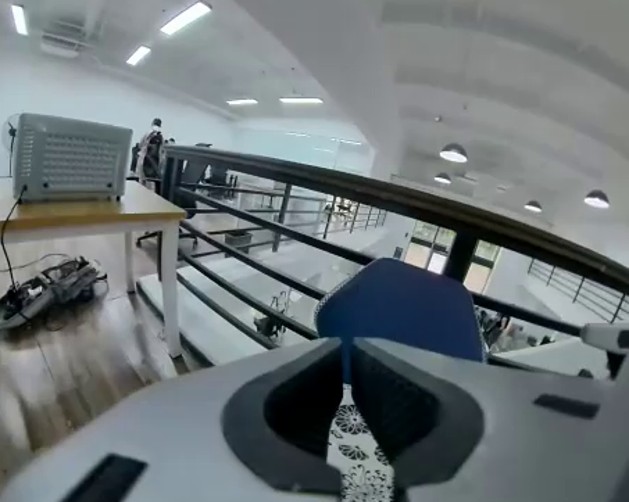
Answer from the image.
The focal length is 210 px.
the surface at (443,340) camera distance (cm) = 43.3
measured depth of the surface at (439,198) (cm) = 48.1
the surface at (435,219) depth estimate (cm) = 49.0
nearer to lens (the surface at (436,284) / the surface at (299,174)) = surface at (436,284)
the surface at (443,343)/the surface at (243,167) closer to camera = surface at (443,343)
